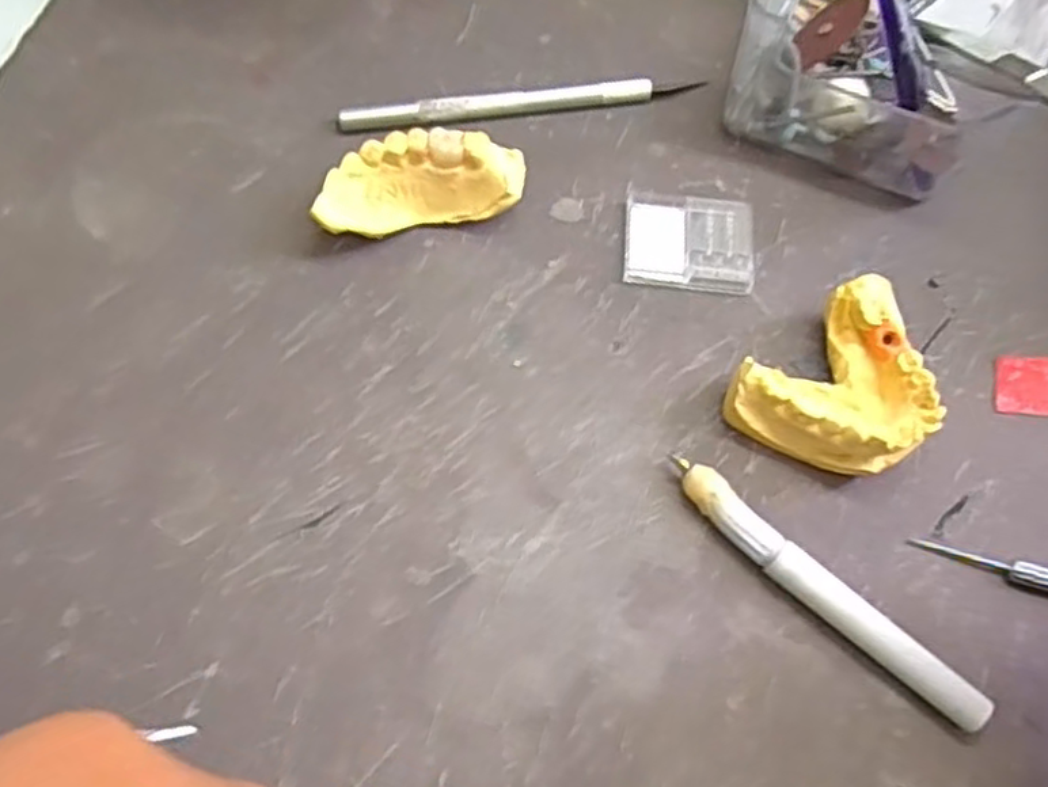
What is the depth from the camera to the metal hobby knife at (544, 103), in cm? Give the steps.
Edge pixels: (335, 121), (707, 82)
Physical span across the line of sight ~ 13.8 cm
Span in pixels = sqrt((707 - 335)**2 + (121 - 82)**2) = 374 px
Focal length ~ 890 px
Depth = focal length * physical span / span in pixels = 890 * 13.8 / 374 = 32.8 cm
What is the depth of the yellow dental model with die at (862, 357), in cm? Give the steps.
Edge pixels: (723, 420), (892, 287)
Physical span across the line of sight ~ 6.8 cm
Span in pixels = sqrt((892 - 723)**2 + (420 - 287)**2) = 215 px
Depth = focal length * physical span / span in pixels = 890 * 6.8 / 215 = 28.1 cm
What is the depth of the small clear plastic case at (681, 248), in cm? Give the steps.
Edge pixels: (623, 241), (753, 241)
Physical span across the line of sight ~ 4.5 cm
Span in pixels = 753 - 623 = 130 px
Depth = focal length * physical span / span in pixels = 890 * 4.5 / 130 = 30.8 cm
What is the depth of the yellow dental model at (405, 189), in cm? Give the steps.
Edge pixels: (312, 203), (526, 166)
Physical span across the line of sight ~ 7.4 cm
Span in pixels = sqrt((526 - 312)**2 + (203 - 166)**2) = 217 px
Depth = focal length * physical span / span in pixels = 890 * 7.4 / 217 = 30.4 cm
